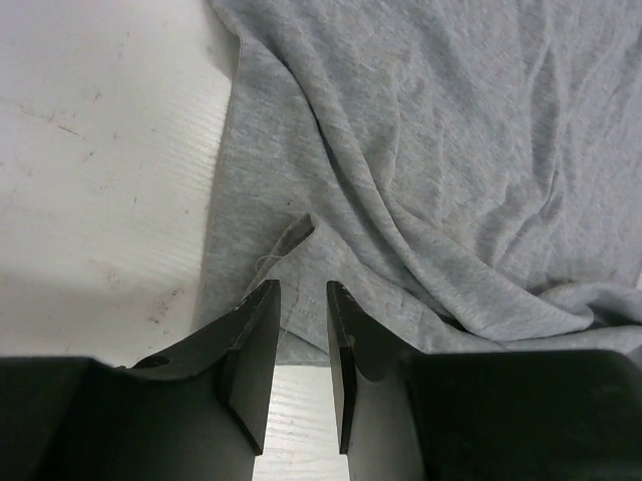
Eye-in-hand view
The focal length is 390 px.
At what distance from the camera does the spot at (186, 230) appear? 16.0 centimetres.
What's the camera depth reading for the spot at (392, 52)? 19.6 centimetres.
depth from camera for the spot at (133, 76) 14.5 centimetres.
closest to cam between the spot at (104, 285) and the spot at (556, 111)? The spot at (104, 285).
Please tell me the depth of the spot at (112, 333) as seen from the camera. 15.2 centimetres.
Is the camera more than 20 centimetres away from the spot at (67, 48)? Nope.
In three-dimensional space, how far apart are the spot at (133, 76) and the spot at (104, 285)? 7.9 centimetres.
